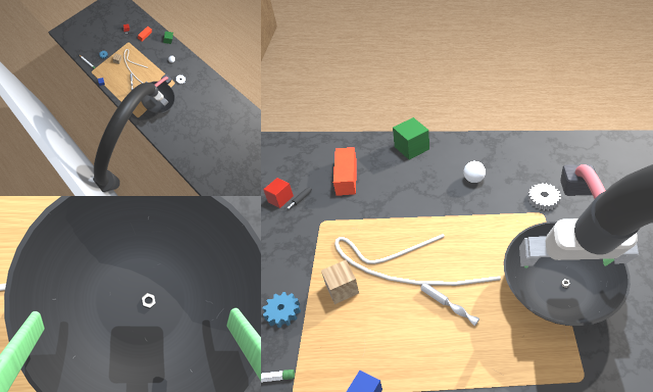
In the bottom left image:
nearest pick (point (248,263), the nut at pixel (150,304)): point (248,263)
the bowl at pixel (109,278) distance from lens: 16 cm
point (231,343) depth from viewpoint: 14 cm
